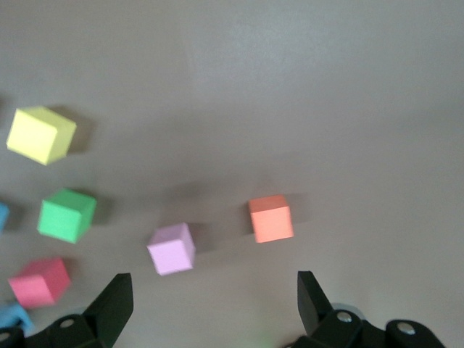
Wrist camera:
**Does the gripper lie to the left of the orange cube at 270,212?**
Yes.

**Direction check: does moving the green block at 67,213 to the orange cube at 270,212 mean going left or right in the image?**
Right.

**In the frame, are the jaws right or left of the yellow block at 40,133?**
Right.

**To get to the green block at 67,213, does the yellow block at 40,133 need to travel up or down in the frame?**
Down.

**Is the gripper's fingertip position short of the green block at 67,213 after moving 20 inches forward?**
No.

